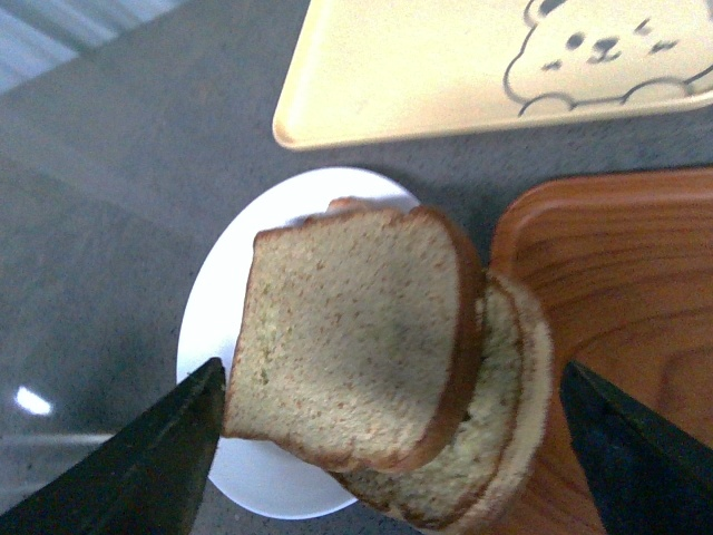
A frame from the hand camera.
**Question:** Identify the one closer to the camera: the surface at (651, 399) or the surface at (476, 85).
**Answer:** the surface at (651, 399)

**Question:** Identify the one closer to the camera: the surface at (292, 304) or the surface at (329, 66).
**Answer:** the surface at (292, 304)

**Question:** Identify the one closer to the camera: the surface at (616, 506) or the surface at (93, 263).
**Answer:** the surface at (616, 506)

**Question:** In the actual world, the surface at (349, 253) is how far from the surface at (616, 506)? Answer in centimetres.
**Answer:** about 14.7 cm

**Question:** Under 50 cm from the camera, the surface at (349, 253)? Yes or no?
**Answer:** yes

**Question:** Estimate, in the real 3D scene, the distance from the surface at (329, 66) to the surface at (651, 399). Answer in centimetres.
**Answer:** about 33.6 cm

